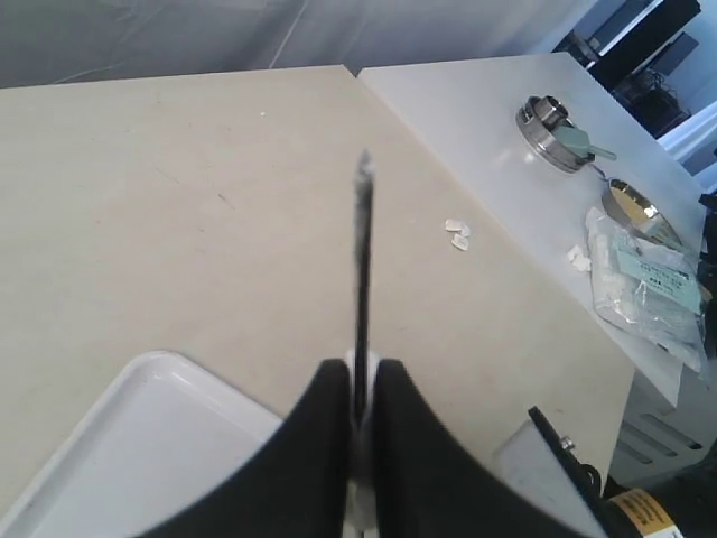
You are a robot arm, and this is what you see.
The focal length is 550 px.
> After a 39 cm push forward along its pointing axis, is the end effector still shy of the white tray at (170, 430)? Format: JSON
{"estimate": false}
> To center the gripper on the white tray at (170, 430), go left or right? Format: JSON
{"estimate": "left"}
